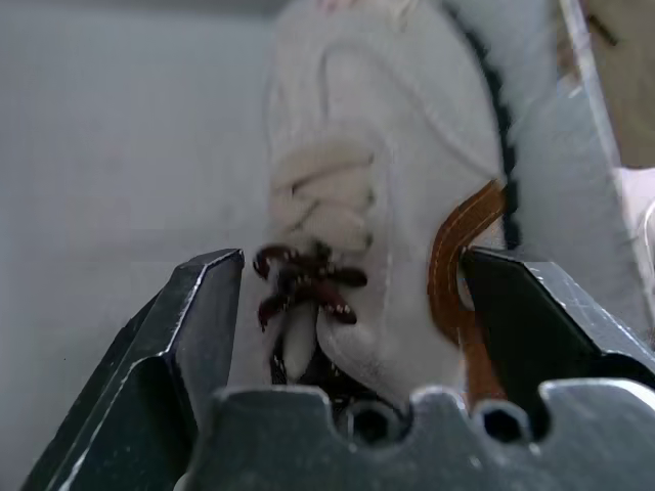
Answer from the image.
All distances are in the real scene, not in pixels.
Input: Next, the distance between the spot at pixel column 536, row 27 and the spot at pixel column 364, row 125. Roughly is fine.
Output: 0.04 m
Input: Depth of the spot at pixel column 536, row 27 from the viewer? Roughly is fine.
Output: 0.09 m
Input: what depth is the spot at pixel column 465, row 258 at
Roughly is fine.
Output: 0.10 m
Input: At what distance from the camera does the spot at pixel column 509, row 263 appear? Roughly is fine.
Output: 0.08 m
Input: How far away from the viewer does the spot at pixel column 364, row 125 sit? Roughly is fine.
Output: 0.10 m
